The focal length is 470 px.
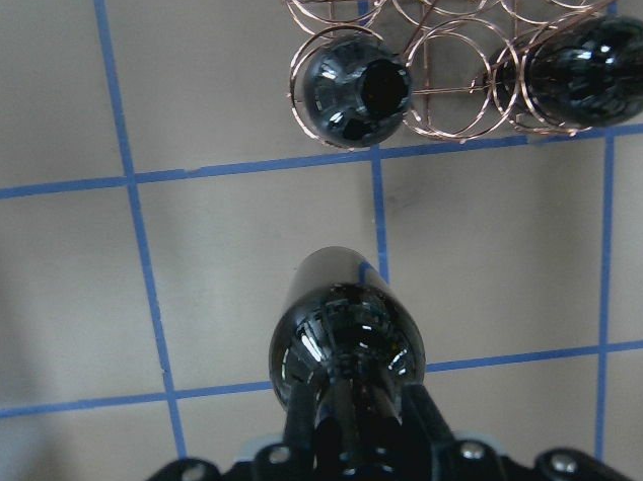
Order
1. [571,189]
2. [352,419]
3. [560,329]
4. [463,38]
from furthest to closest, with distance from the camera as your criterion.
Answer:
1. [560,329]
2. [571,189]
3. [463,38]
4. [352,419]

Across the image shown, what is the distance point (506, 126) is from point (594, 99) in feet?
0.515

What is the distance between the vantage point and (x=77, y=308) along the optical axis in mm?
494

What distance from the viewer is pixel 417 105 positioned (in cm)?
45.5

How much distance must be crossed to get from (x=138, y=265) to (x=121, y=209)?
6.0cm

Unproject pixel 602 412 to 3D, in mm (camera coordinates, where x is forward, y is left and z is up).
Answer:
(535, -324, -199)

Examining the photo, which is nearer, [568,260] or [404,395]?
[404,395]

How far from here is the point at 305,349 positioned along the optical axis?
0.205 meters

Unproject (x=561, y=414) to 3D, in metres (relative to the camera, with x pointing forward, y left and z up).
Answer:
(0.534, -0.275, -0.200)

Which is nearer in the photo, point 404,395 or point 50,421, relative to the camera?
point 404,395

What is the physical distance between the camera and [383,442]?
13.1 cm

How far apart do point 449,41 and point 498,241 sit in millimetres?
206

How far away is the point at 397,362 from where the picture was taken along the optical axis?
202 mm

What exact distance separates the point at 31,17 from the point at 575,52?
1.507 ft

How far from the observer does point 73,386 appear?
51.4 cm

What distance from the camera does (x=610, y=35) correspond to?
0.294 metres

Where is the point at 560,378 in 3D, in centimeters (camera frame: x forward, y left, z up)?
(52.4, -26.9, -15.5)

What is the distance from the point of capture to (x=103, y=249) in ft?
1.577

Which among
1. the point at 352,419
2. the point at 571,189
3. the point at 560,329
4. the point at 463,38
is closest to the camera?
the point at 352,419

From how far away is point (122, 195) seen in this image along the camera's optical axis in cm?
46.9

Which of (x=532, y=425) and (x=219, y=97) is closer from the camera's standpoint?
(x=219, y=97)

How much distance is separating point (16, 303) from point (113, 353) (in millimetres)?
111

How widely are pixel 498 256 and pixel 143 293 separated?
1.226 feet
